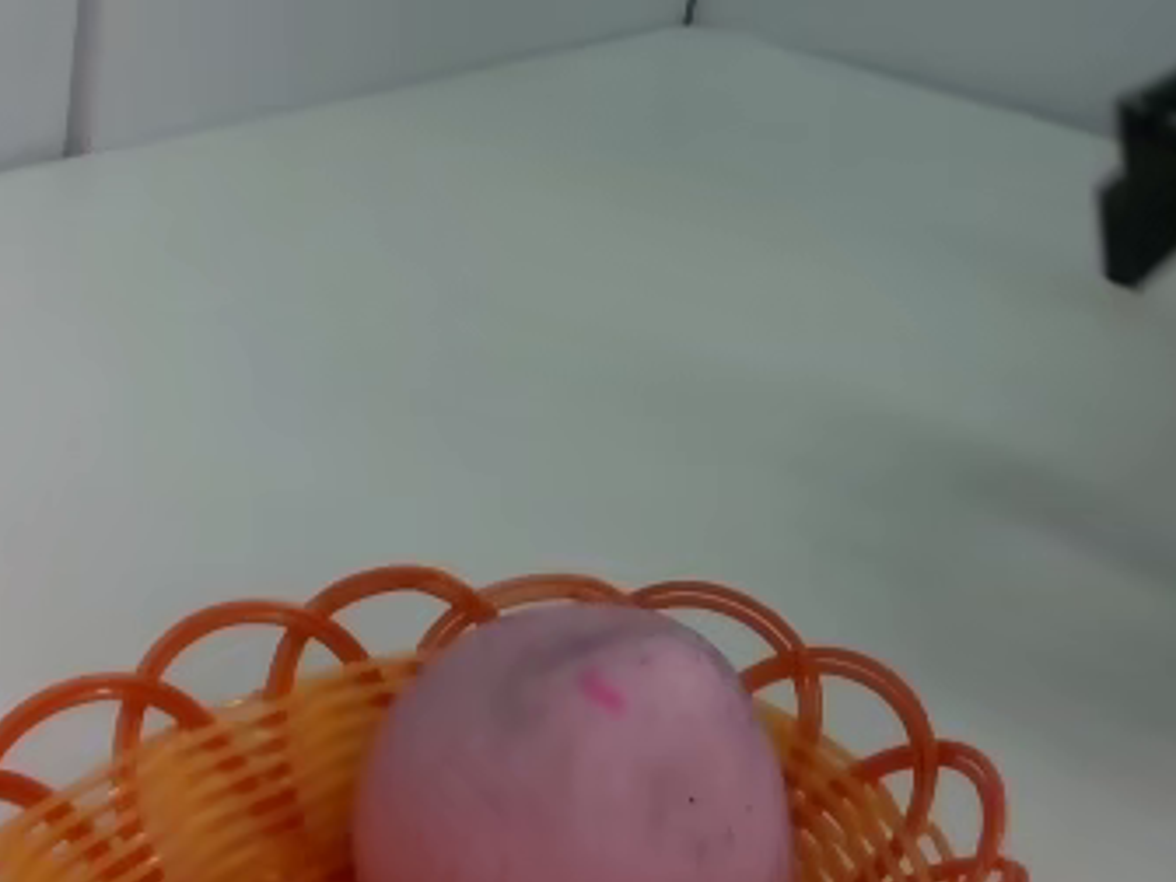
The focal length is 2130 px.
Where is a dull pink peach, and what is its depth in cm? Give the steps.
Pixel: (572, 827)
Endpoints: (355, 822), (789, 822)
Size in the image = 789 - 355 = 434 px
Physical size ≈ 6.1 cm
Depth = focal length · physical size / size in the image = 2130 · 6.1 / 434 = 29.9 cm
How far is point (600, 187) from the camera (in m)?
0.685
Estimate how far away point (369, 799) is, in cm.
30.1
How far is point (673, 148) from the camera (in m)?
0.741
